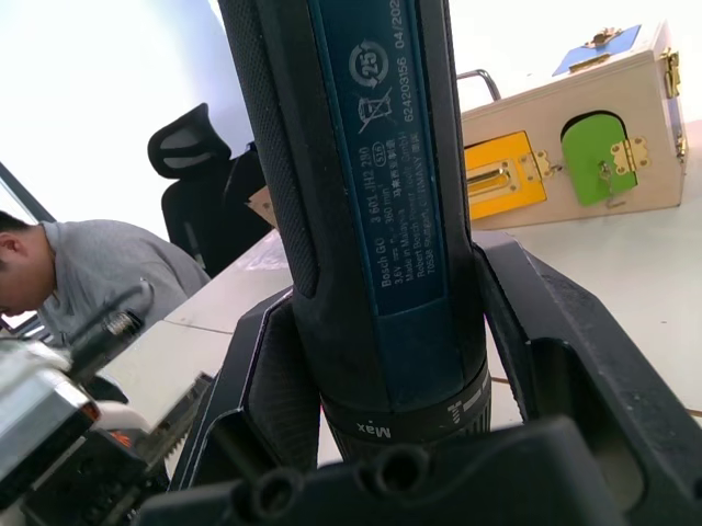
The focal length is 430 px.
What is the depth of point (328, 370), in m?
0.077
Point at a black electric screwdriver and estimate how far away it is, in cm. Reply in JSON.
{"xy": [349, 81], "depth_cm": 5.7}
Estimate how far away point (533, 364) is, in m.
0.059
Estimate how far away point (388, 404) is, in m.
0.076
